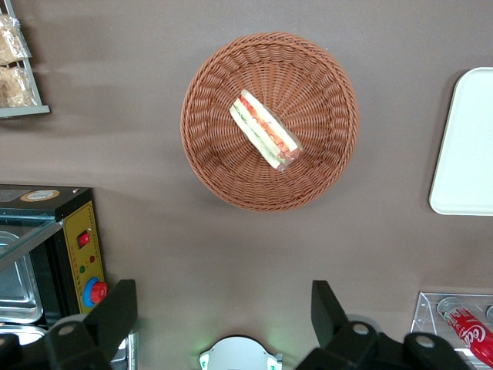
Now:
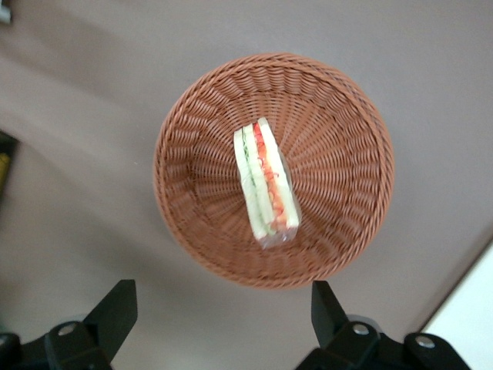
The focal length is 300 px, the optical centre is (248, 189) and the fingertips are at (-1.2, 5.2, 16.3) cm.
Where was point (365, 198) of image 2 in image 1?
[340, 109]
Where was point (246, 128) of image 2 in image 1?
[235, 102]
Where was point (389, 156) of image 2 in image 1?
[340, 71]
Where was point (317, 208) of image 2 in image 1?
[311, 133]
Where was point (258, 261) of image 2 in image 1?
[289, 189]
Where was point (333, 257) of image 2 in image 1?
[337, 161]
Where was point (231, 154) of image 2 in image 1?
[234, 125]
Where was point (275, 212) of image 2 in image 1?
[279, 146]
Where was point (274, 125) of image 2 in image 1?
[253, 90]
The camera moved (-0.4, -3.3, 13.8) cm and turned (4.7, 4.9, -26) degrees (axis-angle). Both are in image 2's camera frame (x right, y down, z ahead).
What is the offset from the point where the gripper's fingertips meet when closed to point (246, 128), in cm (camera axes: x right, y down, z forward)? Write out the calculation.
In image 1: (235, 102)
Lens distortion: small
Without the rotation = (235, 102) rotated by (-4.7, -4.9, 26) degrees = (244, 125)
Disparity in y = 125 - 128 = -3 px, too small to triangulate
Estimated depth ≈ 36.8 cm
Right of the camera = (x - centre x) × depth / focal length = (246 - 248) × 36.8 / 300 = -0.2 cm
Down from the camera = (y - centre y) × depth / focal length = (128 - 189) × 36.8 / 300 = -7.5 cm
Offset = (right, down, depth) - fingertips = (-0.2, -7.5, 36.8) - (-1.2, 5.2, 16.3) = (1.0, -12.7, 20.5) cm
Would the fingertips close on that exact spot? no
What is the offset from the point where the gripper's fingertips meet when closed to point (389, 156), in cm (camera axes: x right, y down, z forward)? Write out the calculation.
In image 1: (340, 71)
Lens distortion: small
Without the rotation = (340, 71) rotated by (-4.7, -4.9, 26) degrees = (346, 144)
Disparity in x = 346 - 389 = -43 px
Pixels from centre = 346 - 248 = 98 px
Depth = (focal length × move right - pixels from centre × move ahead) / disparity = (300 × (-0.4) - 98 × 13.8) / (-43) = (-120 - 1352.4) / (-43) = -1472.4 / (-43) = 34.2 cm
Right of the camera = (x - centre x) × depth / focal length = (389 - 248) × 34.2 / 300 = 16.1 cm
Down from the camera = (y - centre y) × depth / focal length = (156 - 189) × 34.2 / 300 = -3.8 cm
Offset = (right, down, depth) - fingertips = (16.1, -3.8, 34.2) - (-1.2, 5.2, 16.3) = (17.3, -9.0, 17.9) cm
Would the fingertips close on that exact spot? no
